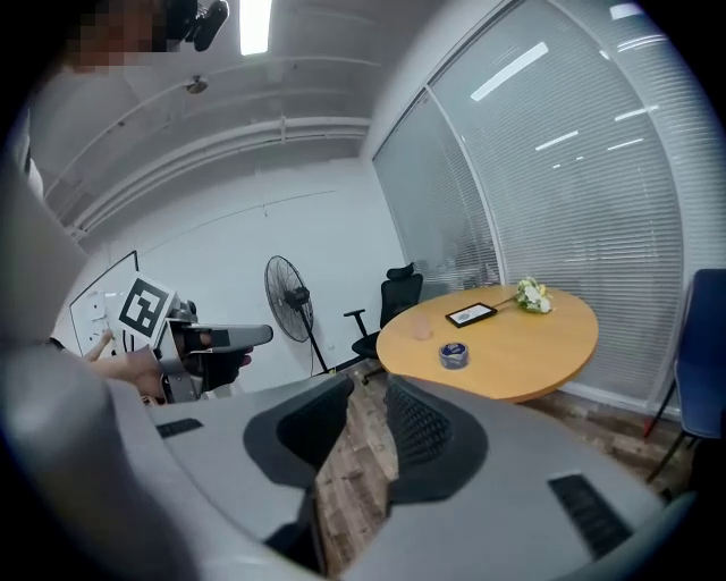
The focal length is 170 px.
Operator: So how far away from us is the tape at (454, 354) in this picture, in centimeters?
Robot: Approximately 47.1 cm.
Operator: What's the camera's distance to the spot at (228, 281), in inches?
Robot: Close to 59.7 in.
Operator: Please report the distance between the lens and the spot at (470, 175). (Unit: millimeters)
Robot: Around 931 mm.
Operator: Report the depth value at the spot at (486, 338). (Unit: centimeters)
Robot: Close to 52.6 cm.
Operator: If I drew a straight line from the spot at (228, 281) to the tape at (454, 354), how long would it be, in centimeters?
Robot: It's about 203.1 cm.
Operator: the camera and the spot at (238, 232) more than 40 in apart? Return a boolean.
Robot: true
